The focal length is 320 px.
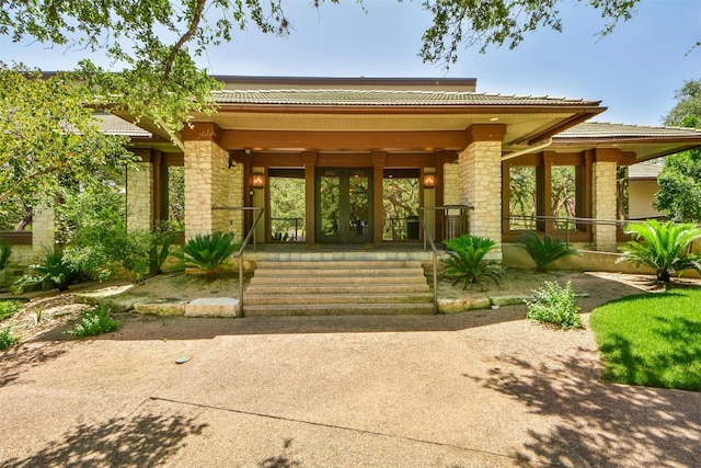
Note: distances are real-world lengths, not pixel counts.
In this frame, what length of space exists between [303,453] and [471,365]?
2.01 meters

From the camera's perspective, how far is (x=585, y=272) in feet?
24.9

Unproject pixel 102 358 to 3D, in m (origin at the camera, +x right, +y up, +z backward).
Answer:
(-2.81, -1.42, -3.67)

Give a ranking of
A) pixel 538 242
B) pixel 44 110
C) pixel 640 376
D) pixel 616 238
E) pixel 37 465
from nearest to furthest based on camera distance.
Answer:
pixel 37 465, pixel 640 376, pixel 44 110, pixel 538 242, pixel 616 238

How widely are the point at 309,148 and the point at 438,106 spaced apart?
2.98 m

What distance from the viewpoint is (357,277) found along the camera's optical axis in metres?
5.91

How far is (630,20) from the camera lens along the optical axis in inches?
166

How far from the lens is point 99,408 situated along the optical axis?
268 cm

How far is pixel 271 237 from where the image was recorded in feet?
33.6

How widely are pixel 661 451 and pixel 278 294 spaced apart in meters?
4.71

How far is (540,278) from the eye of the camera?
6793 millimetres

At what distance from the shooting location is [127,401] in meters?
2.77

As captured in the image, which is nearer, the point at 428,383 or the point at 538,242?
the point at 428,383

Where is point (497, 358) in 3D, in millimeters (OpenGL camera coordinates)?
(1604, -1359, -3525)

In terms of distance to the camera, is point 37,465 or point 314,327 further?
point 314,327

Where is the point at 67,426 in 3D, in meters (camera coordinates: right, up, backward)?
(-2.13, -1.45, -2.43)

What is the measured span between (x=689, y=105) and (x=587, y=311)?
65.5 ft

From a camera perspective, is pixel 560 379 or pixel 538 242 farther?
pixel 538 242

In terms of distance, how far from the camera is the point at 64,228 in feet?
25.6

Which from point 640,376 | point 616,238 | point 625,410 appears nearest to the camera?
point 625,410

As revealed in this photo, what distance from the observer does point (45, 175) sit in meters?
4.42

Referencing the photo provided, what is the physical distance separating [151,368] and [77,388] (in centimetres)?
60

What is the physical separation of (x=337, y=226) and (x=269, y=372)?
6.71 meters
